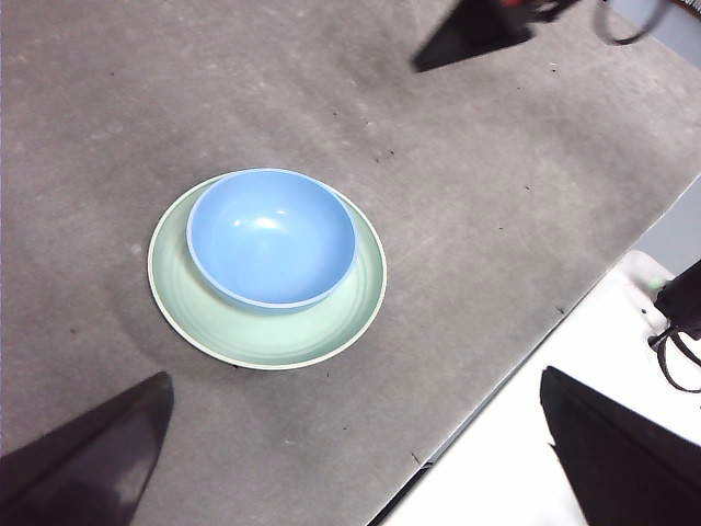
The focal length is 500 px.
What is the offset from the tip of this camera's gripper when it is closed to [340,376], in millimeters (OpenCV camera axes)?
(-17, 65, 291)

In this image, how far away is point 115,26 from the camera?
1.870ft

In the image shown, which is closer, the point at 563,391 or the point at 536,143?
the point at 563,391

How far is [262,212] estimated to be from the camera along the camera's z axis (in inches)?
17.94

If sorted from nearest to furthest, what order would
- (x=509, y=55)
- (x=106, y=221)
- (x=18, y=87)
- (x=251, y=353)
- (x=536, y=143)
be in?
1. (x=251, y=353)
2. (x=106, y=221)
3. (x=18, y=87)
4. (x=536, y=143)
5. (x=509, y=55)

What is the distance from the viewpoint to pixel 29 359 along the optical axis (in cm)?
36.3

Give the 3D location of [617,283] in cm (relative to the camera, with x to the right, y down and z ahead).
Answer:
(27.7, 2.1, 53.6)

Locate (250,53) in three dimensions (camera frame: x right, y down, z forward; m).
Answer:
(-0.130, -0.253, 0.601)

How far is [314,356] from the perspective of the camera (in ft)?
1.318

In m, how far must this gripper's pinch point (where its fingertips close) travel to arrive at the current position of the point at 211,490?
0.276

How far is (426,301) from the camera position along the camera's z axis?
0.471 metres

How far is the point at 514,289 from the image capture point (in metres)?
0.502

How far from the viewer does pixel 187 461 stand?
35.2 centimetres

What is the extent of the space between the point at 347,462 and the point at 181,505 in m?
0.119

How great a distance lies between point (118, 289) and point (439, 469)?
0.295m

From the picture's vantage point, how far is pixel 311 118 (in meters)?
0.565

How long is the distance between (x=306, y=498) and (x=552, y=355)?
26.0 centimetres

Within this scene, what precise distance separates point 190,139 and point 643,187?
1.815 feet

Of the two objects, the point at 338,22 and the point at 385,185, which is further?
the point at 338,22

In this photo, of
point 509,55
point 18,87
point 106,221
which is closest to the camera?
point 106,221

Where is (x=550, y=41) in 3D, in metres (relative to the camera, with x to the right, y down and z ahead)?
(0.300, -0.348, 0.782)

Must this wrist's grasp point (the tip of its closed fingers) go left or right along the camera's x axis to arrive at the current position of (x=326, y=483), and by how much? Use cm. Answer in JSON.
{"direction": "left", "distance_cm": 2.4}

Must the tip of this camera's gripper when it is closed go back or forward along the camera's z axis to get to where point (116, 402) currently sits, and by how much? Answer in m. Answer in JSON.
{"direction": "back", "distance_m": 0.019}

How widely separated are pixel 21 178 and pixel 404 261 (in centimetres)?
35.4

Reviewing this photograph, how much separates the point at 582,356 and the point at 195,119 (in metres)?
0.455

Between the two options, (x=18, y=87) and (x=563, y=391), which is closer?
(x=563, y=391)

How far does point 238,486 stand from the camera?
1.152ft
